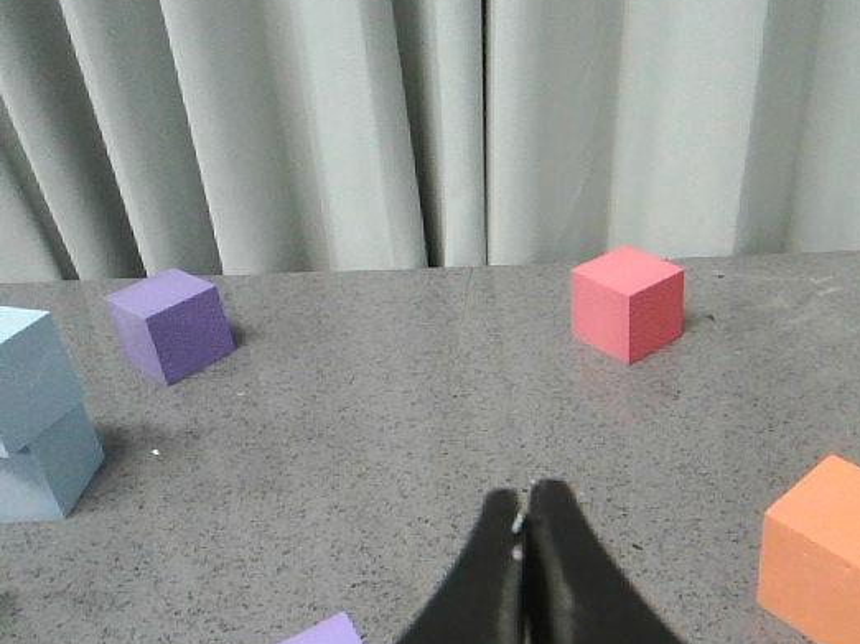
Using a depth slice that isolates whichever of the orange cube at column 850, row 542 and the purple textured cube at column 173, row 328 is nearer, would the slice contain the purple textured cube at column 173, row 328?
no

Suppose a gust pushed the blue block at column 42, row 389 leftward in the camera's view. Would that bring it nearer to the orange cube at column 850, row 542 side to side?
no

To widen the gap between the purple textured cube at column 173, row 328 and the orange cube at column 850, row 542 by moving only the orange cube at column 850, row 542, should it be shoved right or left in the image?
right

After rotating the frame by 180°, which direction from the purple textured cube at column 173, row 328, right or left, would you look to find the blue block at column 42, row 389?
right

